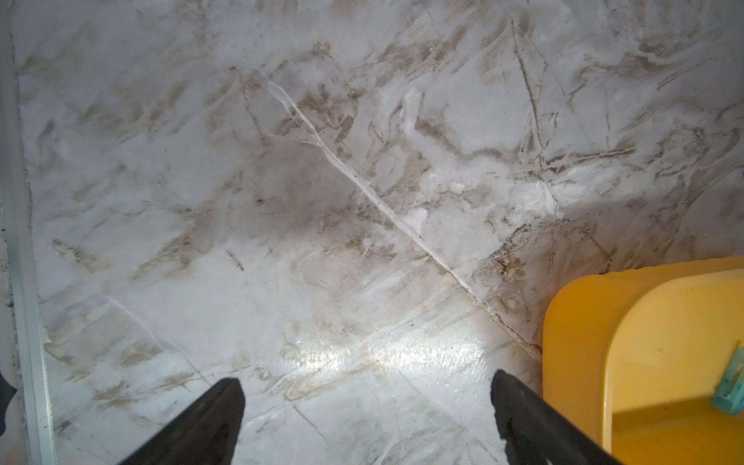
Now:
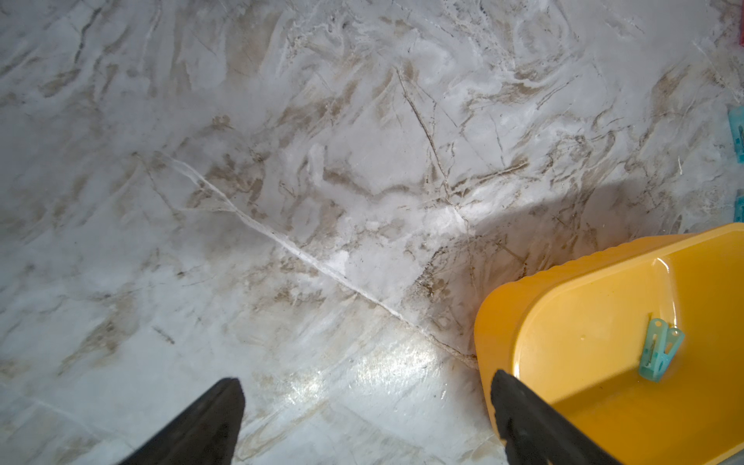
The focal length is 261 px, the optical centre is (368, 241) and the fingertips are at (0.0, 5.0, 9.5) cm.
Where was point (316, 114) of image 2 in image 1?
[419, 56]
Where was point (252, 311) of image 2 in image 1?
[322, 253]
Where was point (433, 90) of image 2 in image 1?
[547, 50]
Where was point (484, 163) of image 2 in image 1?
[586, 141]
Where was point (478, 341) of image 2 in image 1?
[546, 332]
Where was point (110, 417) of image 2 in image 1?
[175, 331]
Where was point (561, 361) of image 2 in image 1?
[630, 371]
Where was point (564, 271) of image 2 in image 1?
[661, 272]
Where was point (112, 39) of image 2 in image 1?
out of view
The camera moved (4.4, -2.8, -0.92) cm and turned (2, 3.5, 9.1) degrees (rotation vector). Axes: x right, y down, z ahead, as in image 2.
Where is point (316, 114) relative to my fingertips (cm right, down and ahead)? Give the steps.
Same point in image 1: (419, 56)
Lens distortion: small
Without the rotation = (419, 56) rotated by (-2, -3.5, -9.1) degrees = (374, 66)
Parallax in x = 374 − 316 = 58 px
Pixels from centre = 374 − 368 = 6 px
Depth = (focal length × move right − pixels from centre × move ahead) / parallax = (261 × 4.4 − 6 × (-0.92)) / 58 = (1148.4 − (-5.52)) / 58 = 1153.92 / 58 = 19.9 cm
Right of the camera ≈ -3.9 cm
Down from the camera ≈ -9.1 cm
Offset = (right, down, depth) − fingertips = (-3.9, -9.1, 19.9) − (0.0, 5.0, 9.5) = (-3.9, -14.1, 10.4) cm
Would the fingertips close on that exact spot? no
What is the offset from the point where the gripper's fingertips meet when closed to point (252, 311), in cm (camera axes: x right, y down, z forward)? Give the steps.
Same point in image 1: (322, 253)
Lens distortion: small
Without the rotation = (322, 253) rotated by (-2, -3.5, -9.1) degrees = (309, 271)
Parallax in x = 309 − 252 = 57 px
Pixels from centre = 309 − 368 = -59 px
Depth = (focal length × move right − pixels from centre × move ahead) / parallax = (261 × 4.4 − (-59) × (-0.92)) / 57 = (1148.4 − 54.28) / 57 = 1094.12 / 57 = 19.2 cm
Right of the camera ≈ -8.6 cm
Down from the camera ≈ 4.8 cm
Offset = (right, down, depth) − fingertips = (-8.6, 4.8, 19.2) − (0.0, 5.0, 9.5) = (-8.6, -0.2, 9.7) cm
Would the fingertips close on that exact spot? no
